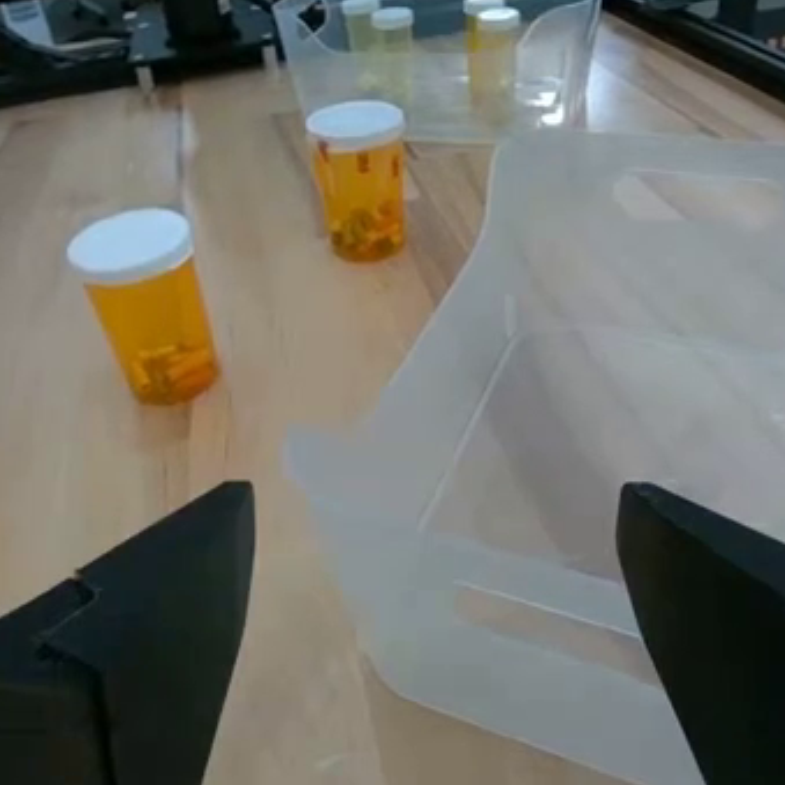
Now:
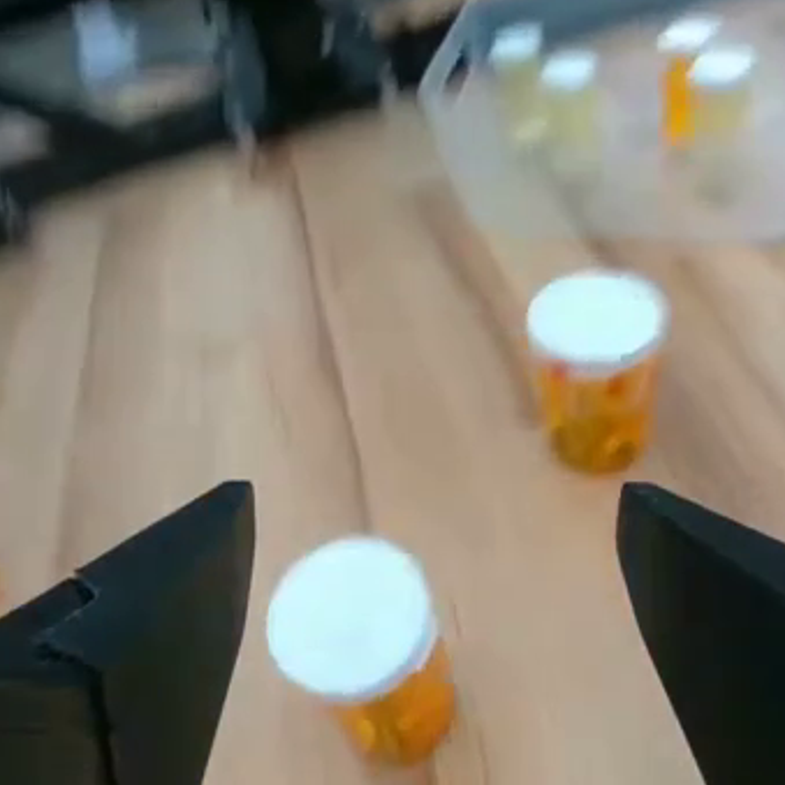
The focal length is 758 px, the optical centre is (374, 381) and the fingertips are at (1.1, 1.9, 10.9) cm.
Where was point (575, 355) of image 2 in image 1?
[335, 134]
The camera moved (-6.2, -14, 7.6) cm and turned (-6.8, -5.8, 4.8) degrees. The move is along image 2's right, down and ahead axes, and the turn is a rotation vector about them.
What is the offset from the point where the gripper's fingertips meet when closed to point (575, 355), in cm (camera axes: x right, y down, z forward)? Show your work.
Same point in image 1: (335, 134)
Lens distortion: small
With the camera's turn undone = (335, 134) rotated by (6.8, 5.8, -4.8) degrees = (386, 32)
Shift in y = 32 - 355 = -323 px
Pixels from centre = 32 - 381 = -349 px
Depth = (focal length × move down - pixels from centre × move ahead) / shift = (758 × (-14) - (-349) × 7.6) / (-323) = (-10612 - (-2652.4)) / (-323) = -7959.6 / (-323) = 24.6 cm
Right of the camera = (x - centre x) × depth / focal length = (575 - 374) × 24.6 / 758 = 6.5 cm
Down from the camera = (y - centre y) × depth / focal length = (355 - 381) × 24.6 / 758 = -0.8 cm
Offset = (right, down, depth) - fingertips = (6.5, -0.8, 24.6) - (1.1, 1.9, 10.9) = (5.4, -2.7, 13.7) cm
Between the fingers? no
